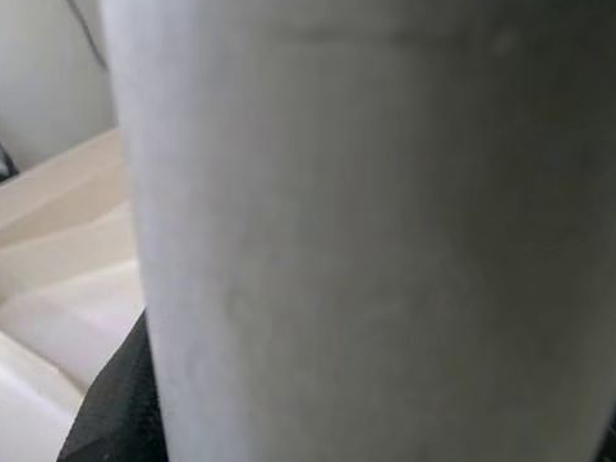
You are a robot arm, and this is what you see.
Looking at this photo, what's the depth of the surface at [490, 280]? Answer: 5.1 cm
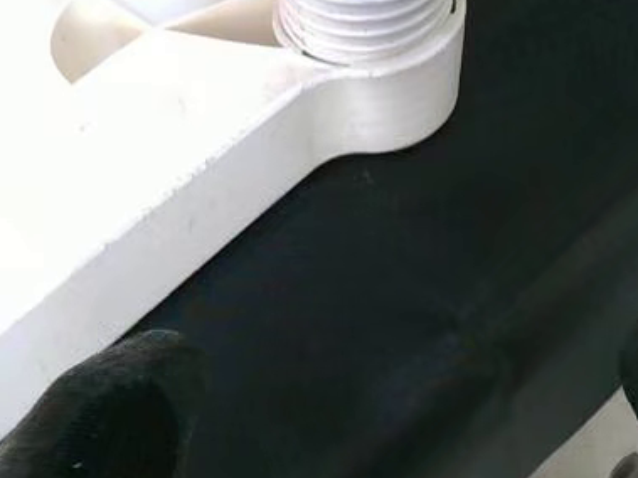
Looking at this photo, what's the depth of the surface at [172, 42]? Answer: 24.5 cm
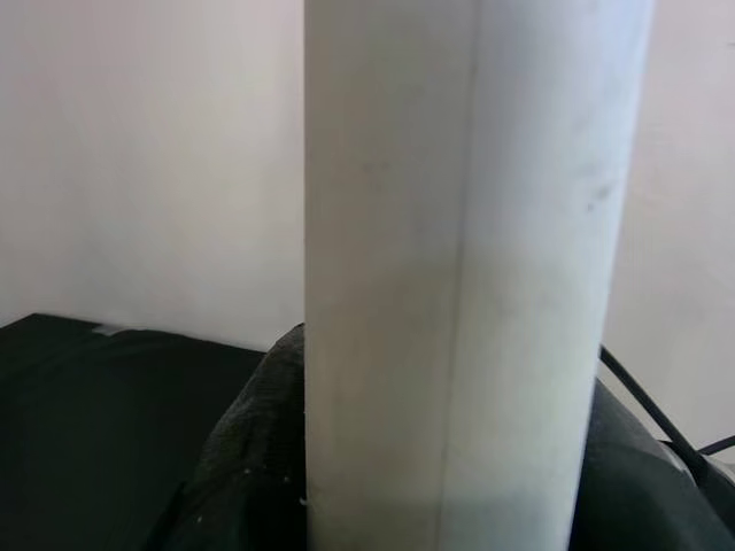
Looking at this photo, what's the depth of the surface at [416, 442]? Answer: 6.4 cm
